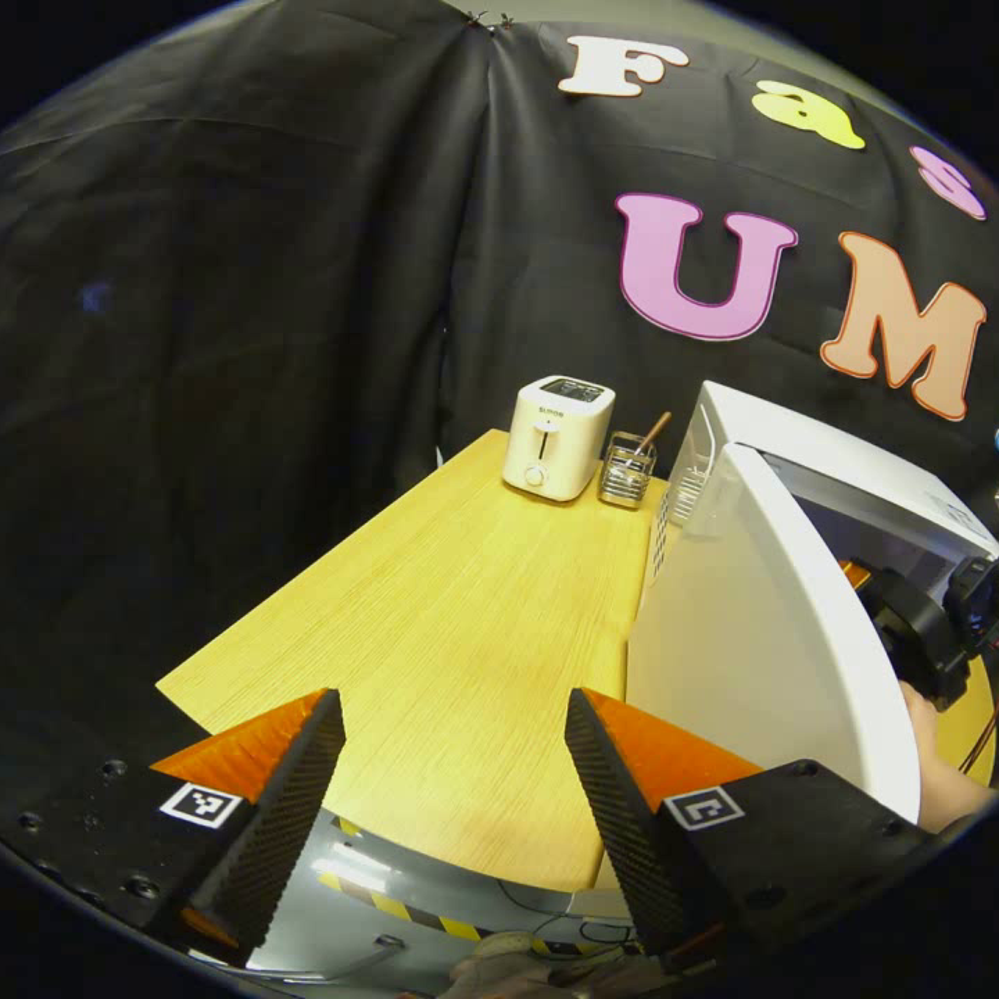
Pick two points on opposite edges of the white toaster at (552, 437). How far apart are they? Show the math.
True span ≈ 12.7 cm
Edges: (511, 427), (599, 449)
Span in pixels = √((599 − 511)² + (449 − 427)²) = 91 px
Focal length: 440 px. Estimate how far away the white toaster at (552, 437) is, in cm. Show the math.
Distance from the camera = focal length × true span ÷ span in pixels = 440 × 12.7 ÷ 91 = 61.4 cm
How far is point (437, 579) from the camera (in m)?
0.455
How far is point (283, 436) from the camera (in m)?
0.571
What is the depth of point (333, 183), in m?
0.441
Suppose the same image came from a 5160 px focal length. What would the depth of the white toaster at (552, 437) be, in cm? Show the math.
Distance from the camera = focal length × true span ÷ span in pixels = 5160 × 12.7 ÷ 91 = 720.1 cm
